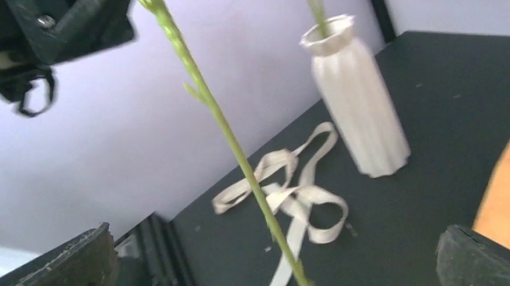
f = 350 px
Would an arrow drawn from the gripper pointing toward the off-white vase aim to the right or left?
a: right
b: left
a: right
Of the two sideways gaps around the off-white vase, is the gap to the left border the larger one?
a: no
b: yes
b: yes
